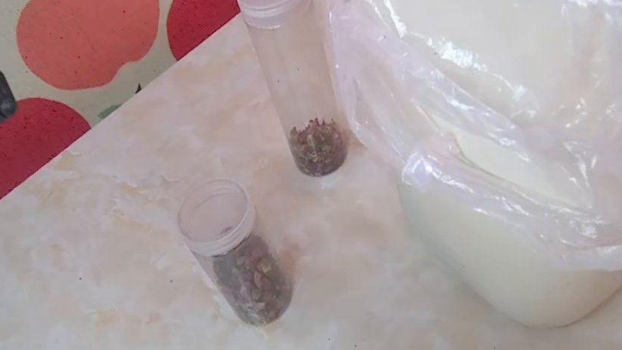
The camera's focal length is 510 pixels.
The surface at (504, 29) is 25.0 cm above the tabletop.
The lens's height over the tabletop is 37.3 cm.
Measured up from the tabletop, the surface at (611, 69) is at 24.6 cm.
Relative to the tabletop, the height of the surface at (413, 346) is 0.0 cm.
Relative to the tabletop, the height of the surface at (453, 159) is 18.2 cm.
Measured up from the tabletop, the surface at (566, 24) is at 25.6 cm.
